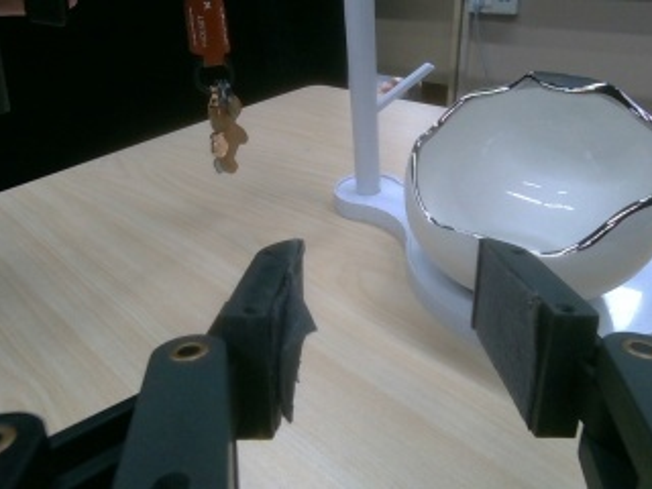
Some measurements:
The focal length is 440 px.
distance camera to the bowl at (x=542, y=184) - 0.268 m.
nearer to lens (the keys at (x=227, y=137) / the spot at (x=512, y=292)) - The spot at (x=512, y=292).
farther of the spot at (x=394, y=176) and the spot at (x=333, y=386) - The spot at (x=394, y=176).
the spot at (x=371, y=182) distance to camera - 0.359 m.
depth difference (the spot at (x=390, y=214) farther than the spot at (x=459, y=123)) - 0.072 m.
